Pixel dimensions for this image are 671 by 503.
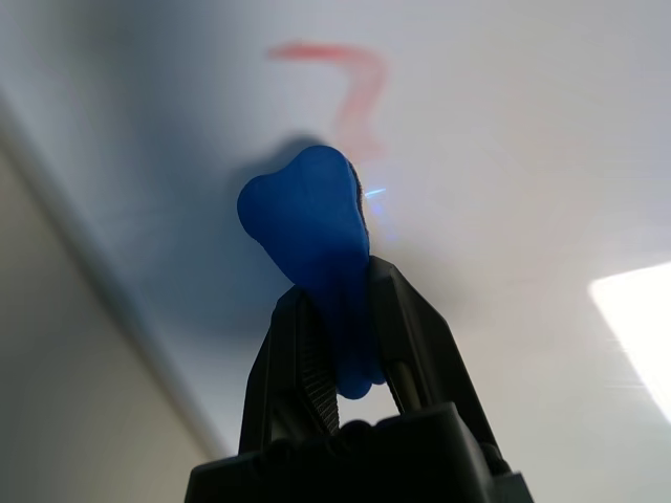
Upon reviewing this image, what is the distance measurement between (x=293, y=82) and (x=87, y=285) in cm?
11.7

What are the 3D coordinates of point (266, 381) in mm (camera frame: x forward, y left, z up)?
(95, 14, -30)

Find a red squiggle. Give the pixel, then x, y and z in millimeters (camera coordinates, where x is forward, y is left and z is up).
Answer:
(354, 89), at (125, -8, 49)

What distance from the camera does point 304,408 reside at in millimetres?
92

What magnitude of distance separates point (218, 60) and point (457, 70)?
0.072 m

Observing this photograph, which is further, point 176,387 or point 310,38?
point 176,387

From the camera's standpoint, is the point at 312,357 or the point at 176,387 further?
the point at 176,387

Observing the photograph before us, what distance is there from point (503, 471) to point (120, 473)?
0.165 m

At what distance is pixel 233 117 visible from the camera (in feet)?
0.437

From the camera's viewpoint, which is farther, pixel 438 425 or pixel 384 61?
pixel 384 61

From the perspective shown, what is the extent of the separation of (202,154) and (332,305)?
0.223 ft

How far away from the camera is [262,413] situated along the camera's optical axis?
3.51 inches

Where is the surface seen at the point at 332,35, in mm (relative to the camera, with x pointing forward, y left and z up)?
(119, -1, 63)

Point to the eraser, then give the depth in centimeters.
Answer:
[309,246], 11.9 centimeters

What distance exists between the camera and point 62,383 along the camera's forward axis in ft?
0.529

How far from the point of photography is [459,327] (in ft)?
0.519

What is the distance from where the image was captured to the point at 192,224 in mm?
152

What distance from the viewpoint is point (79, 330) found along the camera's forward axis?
0.165 meters

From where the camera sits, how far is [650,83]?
11.7 cm
